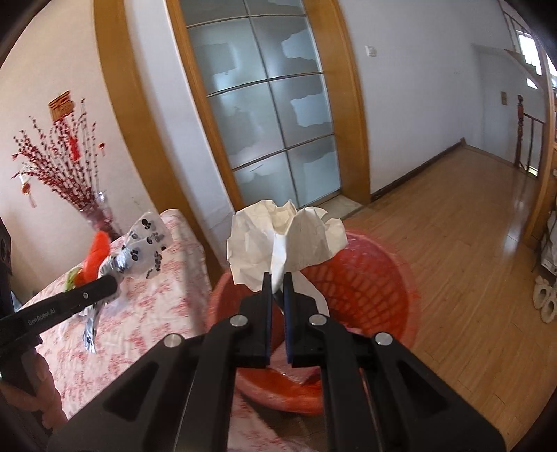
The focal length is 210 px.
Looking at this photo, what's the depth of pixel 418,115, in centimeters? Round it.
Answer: About 151 centimeters.
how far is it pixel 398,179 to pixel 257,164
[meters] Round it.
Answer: About 1.30 meters.
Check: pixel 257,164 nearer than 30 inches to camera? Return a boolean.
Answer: False
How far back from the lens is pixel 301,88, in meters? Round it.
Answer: About 1.27 meters.
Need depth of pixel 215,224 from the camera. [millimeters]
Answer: About 1122 millimeters.
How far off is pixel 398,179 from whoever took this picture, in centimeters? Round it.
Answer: About 173 centimeters.
